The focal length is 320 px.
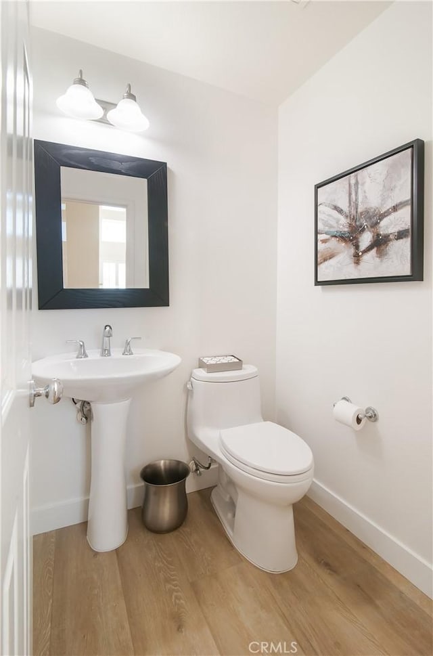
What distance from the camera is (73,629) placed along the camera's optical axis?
3.67 ft

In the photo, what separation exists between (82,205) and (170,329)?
0.76 metres

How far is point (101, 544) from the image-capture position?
4.77 ft

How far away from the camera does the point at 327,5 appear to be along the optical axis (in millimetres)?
1343

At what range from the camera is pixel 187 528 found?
1609 mm

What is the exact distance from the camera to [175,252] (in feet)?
5.86

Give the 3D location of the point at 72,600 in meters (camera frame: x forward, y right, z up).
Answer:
(1.22, -0.55, -1.04)

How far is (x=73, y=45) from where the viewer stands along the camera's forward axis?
152 centimetres

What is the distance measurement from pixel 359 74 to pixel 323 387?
1526 mm

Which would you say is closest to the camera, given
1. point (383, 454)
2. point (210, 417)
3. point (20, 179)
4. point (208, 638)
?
point (20, 179)

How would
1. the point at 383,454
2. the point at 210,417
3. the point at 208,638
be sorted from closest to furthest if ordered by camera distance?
the point at 208,638 → the point at 383,454 → the point at 210,417

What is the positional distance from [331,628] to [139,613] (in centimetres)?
69

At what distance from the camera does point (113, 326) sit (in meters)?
1.65

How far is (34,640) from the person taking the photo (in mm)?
1074

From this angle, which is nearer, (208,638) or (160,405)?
(208,638)

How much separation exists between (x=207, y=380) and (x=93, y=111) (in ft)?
4.56

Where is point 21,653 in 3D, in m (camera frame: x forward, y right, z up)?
(0.58, -0.36, -0.59)

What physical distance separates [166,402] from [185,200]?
1144mm

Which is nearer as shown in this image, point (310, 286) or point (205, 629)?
point (205, 629)

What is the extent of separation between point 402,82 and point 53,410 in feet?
6.91

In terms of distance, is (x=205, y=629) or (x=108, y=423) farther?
(x=108, y=423)

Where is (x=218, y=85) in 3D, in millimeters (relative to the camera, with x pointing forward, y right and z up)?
(1835, 10, 1390)

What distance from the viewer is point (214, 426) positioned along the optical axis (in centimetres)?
172
